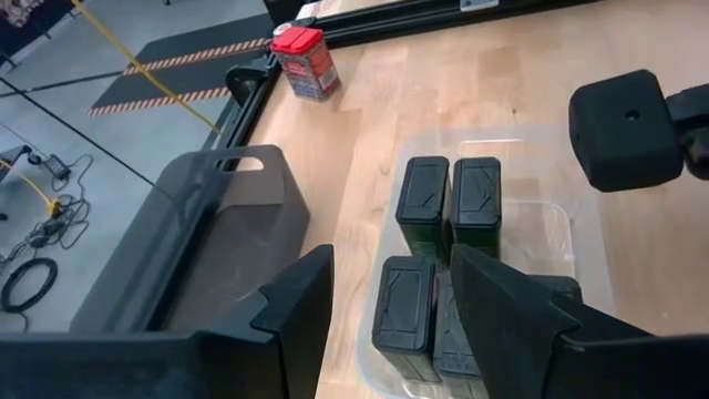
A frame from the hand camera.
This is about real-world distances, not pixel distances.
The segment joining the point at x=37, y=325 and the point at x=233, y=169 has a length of 192.8 cm.
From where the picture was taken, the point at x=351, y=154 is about 41.8 cm away.
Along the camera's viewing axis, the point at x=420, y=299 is 20.3 cm out.
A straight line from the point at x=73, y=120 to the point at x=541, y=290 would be 366.0 cm long.
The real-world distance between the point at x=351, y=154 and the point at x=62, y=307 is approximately 191.1 cm.
